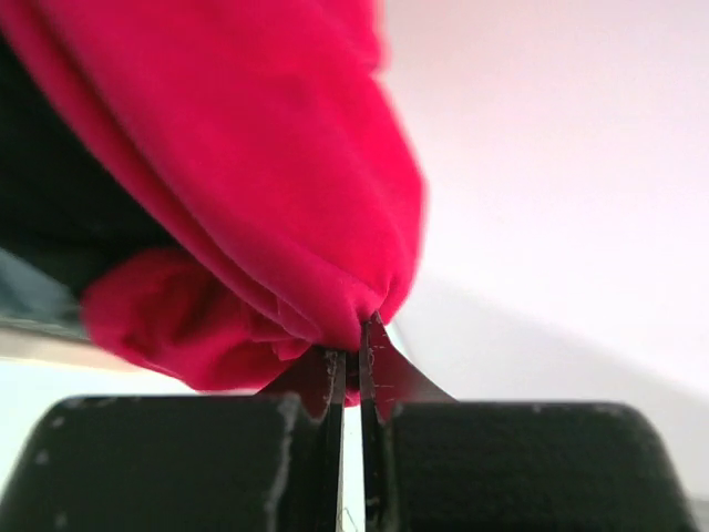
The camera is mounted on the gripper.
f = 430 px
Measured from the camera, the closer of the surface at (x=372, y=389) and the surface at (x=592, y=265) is the surface at (x=372, y=389).
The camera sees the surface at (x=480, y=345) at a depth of 25.4 inches.
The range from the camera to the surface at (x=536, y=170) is 15.8 inches.
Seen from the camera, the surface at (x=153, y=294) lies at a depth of 5.9 inches.
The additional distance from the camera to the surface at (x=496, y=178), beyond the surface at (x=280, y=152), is 11.5 inches.
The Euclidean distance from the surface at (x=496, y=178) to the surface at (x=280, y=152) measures 13.3 inches.
